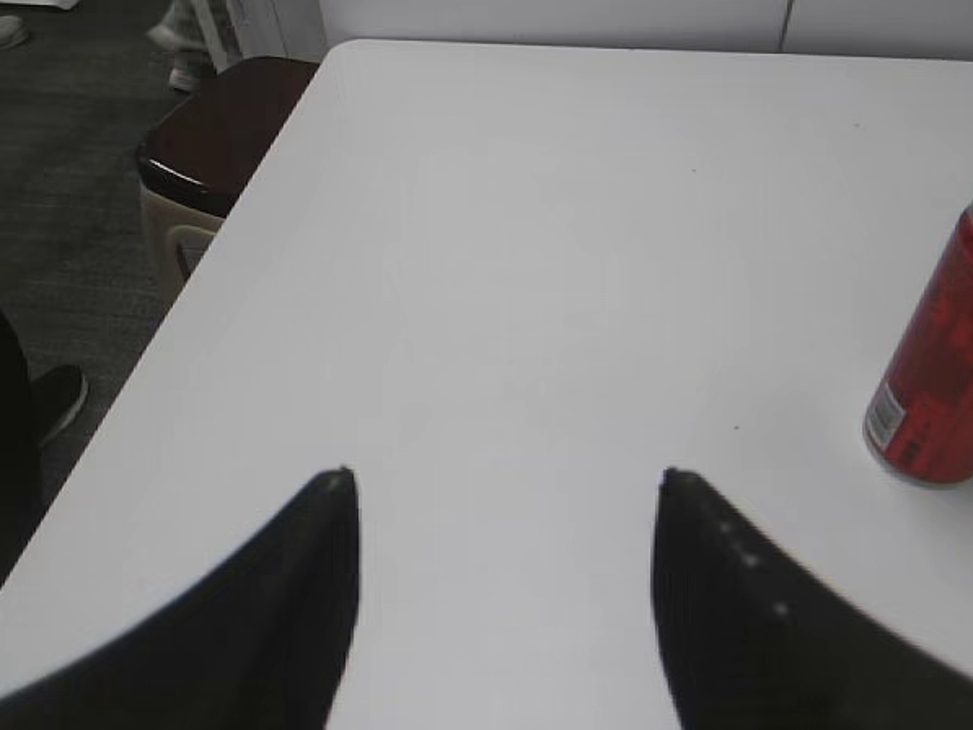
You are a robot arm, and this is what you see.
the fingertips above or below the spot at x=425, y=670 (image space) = above
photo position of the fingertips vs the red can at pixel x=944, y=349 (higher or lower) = lower
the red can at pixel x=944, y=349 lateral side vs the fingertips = right
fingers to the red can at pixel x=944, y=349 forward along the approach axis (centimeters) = 19.1
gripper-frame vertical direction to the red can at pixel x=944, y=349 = down
